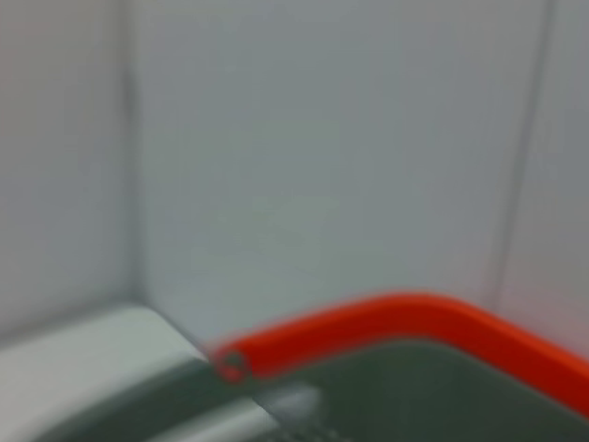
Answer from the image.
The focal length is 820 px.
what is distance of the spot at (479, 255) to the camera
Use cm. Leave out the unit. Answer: 44.1
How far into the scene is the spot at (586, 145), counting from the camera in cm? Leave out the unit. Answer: 37.8
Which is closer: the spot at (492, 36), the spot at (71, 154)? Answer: spot at (492, 36)
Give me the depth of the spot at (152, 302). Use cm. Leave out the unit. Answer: 76.4
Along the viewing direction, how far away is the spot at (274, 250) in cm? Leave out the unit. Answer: 58.8
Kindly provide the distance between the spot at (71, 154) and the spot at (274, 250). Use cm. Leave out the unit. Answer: 22.1
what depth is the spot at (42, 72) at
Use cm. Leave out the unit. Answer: 65.7
